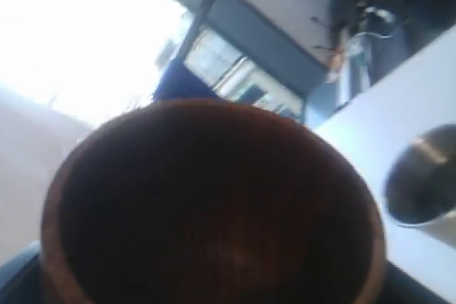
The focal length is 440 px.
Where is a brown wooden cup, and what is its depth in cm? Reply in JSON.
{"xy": [214, 240], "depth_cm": 13.7}
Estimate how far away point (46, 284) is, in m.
0.08
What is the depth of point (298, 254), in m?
0.13
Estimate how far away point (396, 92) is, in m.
0.63
